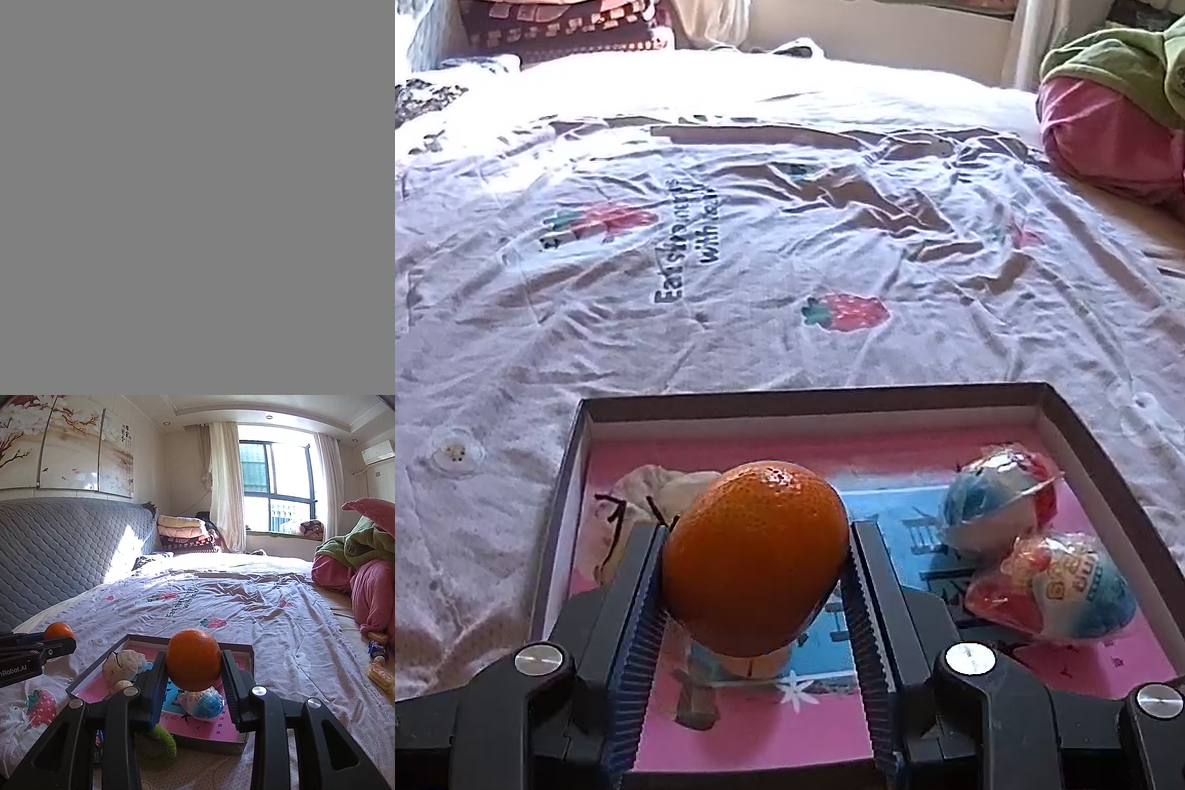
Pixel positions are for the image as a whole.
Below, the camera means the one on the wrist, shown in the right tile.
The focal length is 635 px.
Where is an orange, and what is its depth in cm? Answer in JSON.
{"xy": [754, 557], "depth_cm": 10.1}
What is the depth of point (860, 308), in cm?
52.3
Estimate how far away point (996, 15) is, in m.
2.519
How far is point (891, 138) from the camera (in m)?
0.876
